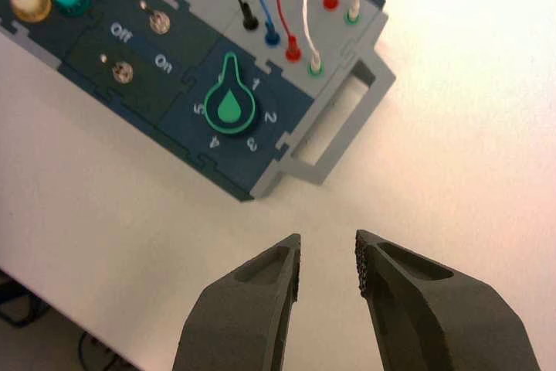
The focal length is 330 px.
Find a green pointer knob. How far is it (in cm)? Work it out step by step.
Location: (228, 103)
Endpoints: (204, 105), (247, 87)
Apparent span = √((247 - 204)² + (105 - 87)²) = 47 px
True span ≈ 3.7 cm
Depth = focal length · true span / apparent span = 330 · 3.7 / 47 = 26.0 cm
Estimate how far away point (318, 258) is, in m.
0.369
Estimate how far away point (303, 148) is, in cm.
36.4
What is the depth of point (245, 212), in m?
0.368
